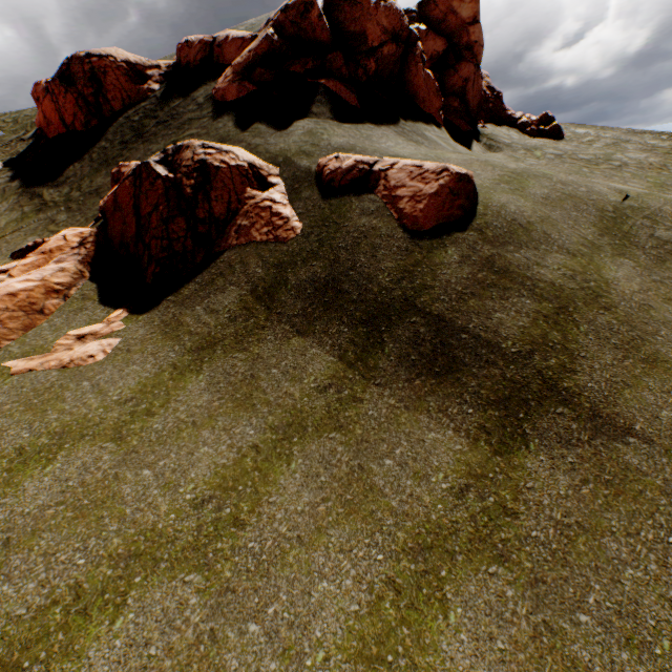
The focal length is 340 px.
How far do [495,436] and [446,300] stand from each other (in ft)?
10.4

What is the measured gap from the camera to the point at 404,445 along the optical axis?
20.3 feet

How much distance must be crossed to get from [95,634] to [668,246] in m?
15.7

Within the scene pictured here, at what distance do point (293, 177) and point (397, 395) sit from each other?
8.26 metres

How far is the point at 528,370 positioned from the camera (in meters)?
6.70

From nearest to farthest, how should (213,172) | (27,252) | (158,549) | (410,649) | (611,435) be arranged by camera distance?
(410,649)
(158,549)
(611,435)
(213,172)
(27,252)

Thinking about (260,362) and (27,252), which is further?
(27,252)

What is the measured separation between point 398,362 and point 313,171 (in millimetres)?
7528

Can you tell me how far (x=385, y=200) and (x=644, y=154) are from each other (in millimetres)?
22762

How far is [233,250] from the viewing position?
33.2 feet

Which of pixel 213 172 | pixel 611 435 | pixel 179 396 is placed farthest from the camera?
pixel 213 172

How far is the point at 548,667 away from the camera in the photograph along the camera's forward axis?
412 centimetres

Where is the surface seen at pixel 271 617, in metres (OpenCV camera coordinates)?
(-0.85, 3.71, 4.43)

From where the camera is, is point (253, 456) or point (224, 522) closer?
point (224, 522)

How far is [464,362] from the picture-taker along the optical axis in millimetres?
7004

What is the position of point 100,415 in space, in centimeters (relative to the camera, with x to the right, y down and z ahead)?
(-487, 164, 694)

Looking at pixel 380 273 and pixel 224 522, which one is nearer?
pixel 224 522

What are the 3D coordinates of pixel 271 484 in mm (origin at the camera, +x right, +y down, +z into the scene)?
(-1118, 2572, 5816)

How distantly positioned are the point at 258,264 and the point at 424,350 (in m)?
5.29

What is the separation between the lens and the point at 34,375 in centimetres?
775

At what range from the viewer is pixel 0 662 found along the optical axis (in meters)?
4.04

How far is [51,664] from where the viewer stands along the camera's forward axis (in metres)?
4.01

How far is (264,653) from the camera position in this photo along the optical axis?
4.16 meters
